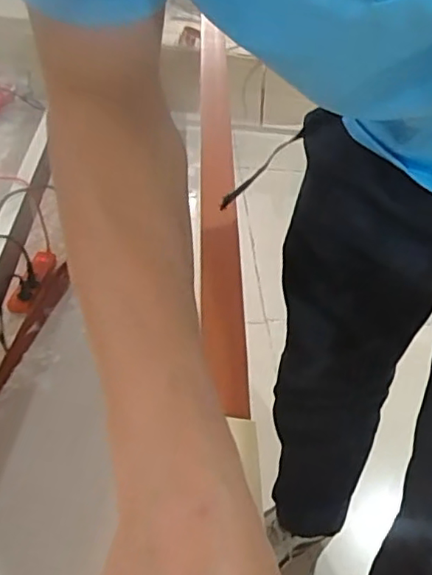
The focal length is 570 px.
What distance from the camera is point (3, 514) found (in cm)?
113.0

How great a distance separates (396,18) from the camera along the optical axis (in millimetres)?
237

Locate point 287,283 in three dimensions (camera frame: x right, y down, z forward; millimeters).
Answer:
(92, -4, 724)

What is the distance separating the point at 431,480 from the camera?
1.877 ft

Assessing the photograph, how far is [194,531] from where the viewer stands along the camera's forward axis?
23.9 centimetres

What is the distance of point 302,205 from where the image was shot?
654 millimetres

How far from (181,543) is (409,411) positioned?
0.697m

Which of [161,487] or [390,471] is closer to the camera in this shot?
[161,487]

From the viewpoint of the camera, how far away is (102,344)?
11.68 inches

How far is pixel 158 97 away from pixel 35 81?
2101 millimetres

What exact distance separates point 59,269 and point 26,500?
65.6 cm

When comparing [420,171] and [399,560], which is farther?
[399,560]

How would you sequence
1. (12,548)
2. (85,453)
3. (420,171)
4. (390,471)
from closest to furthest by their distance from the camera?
(420,171)
(390,471)
(12,548)
(85,453)

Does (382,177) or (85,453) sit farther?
(85,453)

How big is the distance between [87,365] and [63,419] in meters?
0.141

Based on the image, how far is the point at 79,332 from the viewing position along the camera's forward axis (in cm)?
144.3

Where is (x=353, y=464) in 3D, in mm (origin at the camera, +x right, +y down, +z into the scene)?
(236, 303, 952)

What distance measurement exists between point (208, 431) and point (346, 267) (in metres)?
0.397

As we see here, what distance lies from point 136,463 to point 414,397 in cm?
66.5

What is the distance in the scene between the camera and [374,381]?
0.822 metres

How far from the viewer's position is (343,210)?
0.570 meters

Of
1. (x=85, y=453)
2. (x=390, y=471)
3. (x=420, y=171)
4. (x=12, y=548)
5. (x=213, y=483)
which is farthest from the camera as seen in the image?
(x=85, y=453)

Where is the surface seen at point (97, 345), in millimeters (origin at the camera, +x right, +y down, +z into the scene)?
(-60, 30, 298)
